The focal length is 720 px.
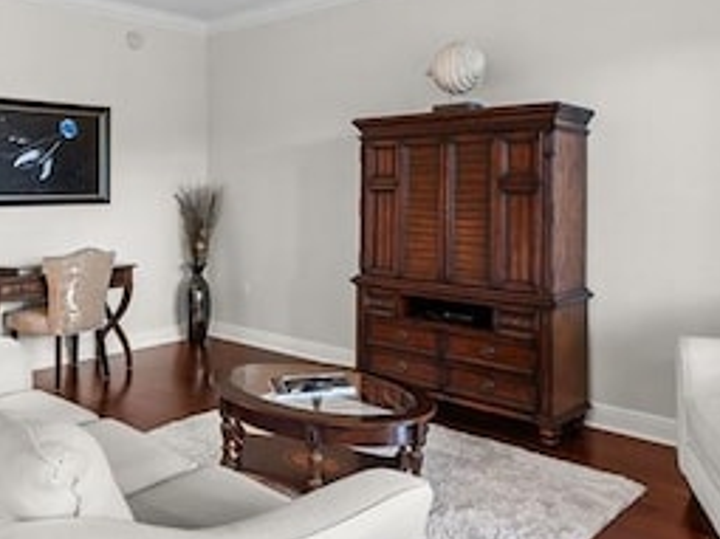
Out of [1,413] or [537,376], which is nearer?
[1,413]

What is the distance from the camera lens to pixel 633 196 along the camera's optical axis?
367 centimetres

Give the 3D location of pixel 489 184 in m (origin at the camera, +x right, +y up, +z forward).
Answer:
(0.65, 0.45, 3.66)

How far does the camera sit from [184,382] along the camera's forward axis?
4.55 m

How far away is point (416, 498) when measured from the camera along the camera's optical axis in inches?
61.4

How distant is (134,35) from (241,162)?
1.23m

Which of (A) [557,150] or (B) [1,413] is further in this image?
(A) [557,150]

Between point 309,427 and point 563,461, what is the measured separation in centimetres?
140

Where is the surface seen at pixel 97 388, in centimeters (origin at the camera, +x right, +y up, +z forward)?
(-159, -69, 443)

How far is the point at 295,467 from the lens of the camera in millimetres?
2835

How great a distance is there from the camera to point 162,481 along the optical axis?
2.09m

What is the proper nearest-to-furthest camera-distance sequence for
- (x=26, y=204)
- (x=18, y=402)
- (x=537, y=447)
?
1. (x=18, y=402)
2. (x=537, y=447)
3. (x=26, y=204)

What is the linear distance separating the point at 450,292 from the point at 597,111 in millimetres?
1211

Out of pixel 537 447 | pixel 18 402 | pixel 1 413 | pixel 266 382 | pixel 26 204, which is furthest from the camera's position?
pixel 26 204

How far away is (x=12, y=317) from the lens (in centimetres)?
430

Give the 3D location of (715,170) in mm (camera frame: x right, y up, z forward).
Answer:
(1658, 482, 3408)

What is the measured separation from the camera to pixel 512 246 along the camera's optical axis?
3.62 metres

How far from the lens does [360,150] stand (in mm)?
4469

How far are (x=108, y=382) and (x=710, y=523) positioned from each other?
3312 millimetres

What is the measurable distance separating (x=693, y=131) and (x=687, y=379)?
4.15 ft

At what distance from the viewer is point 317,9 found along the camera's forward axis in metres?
4.88

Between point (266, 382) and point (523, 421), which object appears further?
point (523, 421)

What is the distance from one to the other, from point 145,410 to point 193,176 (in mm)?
2246
